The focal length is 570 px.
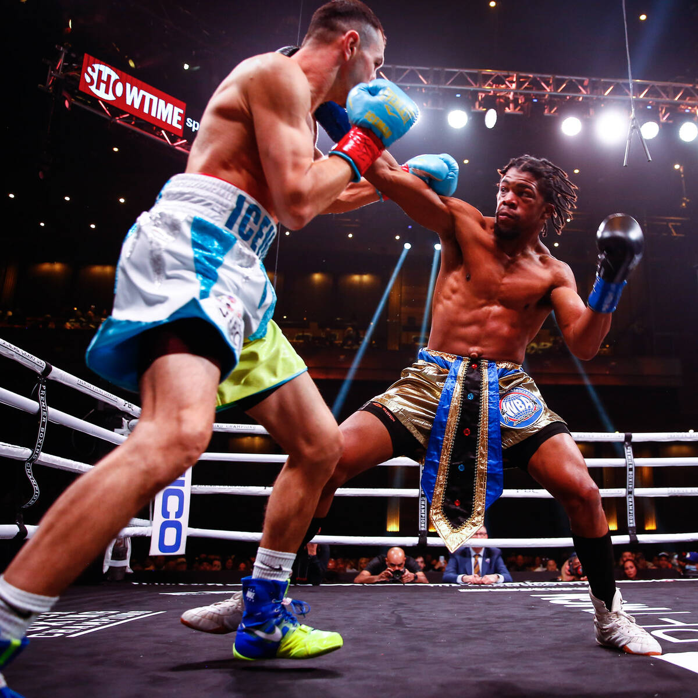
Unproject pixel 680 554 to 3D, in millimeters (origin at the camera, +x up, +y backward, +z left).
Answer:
(-2325, -6496, -3753)

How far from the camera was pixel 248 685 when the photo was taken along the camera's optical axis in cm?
108

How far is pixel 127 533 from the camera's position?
303 centimetres

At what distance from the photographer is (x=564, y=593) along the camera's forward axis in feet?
8.91

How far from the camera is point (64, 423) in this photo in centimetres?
257

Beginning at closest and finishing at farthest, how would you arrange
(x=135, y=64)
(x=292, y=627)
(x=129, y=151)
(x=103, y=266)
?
(x=292, y=627)
(x=135, y=64)
(x=129, y=151)
(x=103, y=266)

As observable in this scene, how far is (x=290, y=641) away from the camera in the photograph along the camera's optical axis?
4.31ft

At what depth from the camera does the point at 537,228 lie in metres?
2.10

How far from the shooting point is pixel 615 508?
11.7 m

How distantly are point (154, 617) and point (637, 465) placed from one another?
9.50 feet

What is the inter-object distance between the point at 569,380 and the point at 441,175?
1005 centimetres

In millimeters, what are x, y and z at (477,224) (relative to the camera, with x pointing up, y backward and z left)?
(453, -2088, -466)

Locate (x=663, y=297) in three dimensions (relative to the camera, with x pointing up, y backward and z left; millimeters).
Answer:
(1114, -12430, -6816)

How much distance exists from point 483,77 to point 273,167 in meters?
7.72

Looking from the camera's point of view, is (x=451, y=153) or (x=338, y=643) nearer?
(x=338, y=643)

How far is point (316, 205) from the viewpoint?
3.75 feet

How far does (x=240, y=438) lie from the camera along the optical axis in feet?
39.8

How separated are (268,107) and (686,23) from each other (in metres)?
8.05

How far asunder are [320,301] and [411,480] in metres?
4.89

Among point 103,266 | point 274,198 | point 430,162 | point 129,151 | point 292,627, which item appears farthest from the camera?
point 103,266

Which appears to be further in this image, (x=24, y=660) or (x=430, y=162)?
(x=430, y=162)

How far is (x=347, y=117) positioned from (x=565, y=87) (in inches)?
300

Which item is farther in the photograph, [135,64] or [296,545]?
[135,64]
